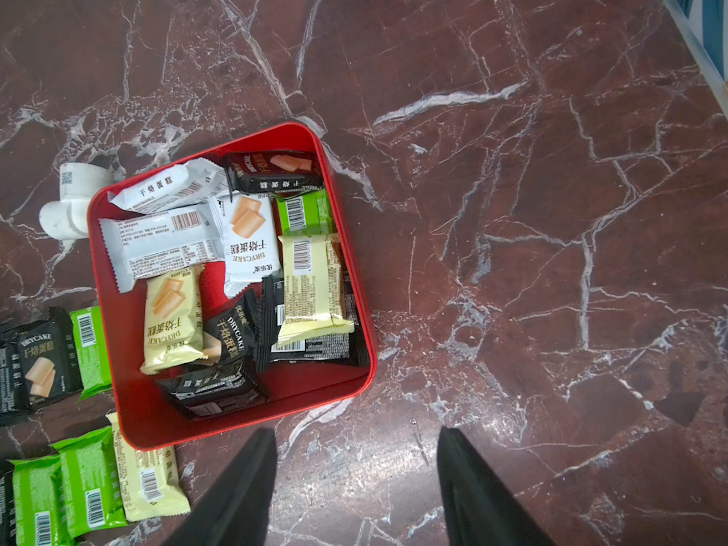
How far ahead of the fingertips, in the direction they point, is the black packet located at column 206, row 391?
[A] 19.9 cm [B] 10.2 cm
B
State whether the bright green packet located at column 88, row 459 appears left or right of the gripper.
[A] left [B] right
A
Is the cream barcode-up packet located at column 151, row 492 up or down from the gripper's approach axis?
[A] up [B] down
B
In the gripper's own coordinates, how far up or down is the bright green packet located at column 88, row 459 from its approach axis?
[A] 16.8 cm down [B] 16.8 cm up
A
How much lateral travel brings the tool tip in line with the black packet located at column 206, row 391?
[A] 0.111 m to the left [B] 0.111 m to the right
A
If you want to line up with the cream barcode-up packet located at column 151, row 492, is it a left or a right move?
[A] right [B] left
B
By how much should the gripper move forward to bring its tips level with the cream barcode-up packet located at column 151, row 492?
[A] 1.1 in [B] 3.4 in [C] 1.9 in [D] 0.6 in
B
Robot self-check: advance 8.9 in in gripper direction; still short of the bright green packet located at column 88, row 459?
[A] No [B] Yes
A
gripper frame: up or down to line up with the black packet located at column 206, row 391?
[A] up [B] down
B
